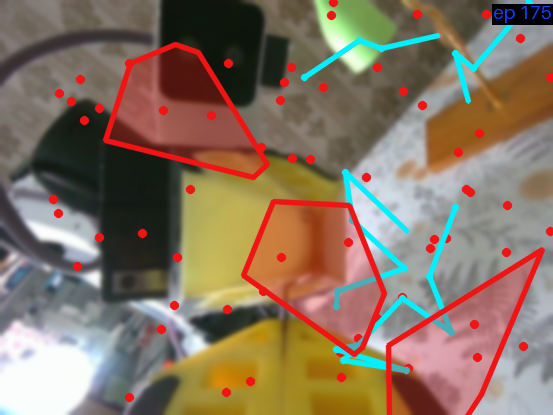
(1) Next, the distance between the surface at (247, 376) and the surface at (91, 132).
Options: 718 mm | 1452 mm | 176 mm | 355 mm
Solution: 176 mm
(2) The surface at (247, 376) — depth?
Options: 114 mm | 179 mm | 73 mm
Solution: 73 mm
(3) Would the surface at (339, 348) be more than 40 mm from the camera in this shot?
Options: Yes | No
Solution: Yes
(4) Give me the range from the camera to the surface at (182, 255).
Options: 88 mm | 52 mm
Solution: 88 mm
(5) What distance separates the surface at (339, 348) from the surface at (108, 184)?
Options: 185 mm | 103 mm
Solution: 103 mm
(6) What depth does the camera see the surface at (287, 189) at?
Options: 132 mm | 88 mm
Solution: 88 mm
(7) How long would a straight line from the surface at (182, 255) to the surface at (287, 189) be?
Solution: 32 mm
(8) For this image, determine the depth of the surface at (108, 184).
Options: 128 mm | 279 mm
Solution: 128 mm
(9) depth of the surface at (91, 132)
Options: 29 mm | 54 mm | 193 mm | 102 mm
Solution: 193 mm
